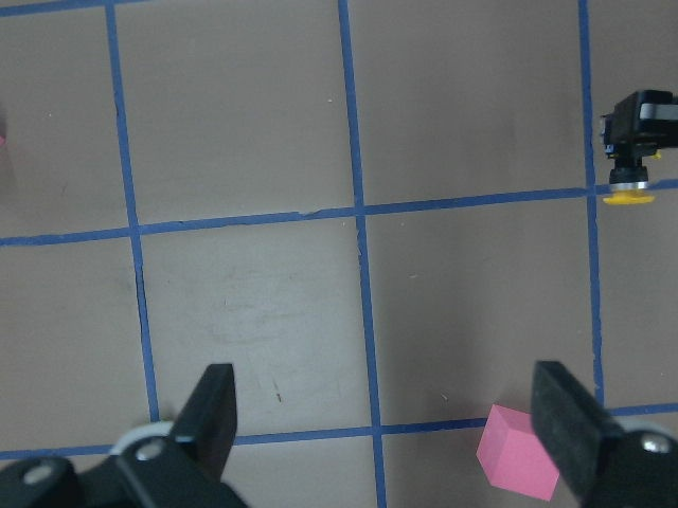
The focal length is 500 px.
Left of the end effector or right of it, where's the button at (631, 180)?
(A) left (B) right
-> B
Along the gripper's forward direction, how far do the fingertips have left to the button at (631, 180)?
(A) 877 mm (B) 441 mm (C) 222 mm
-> C
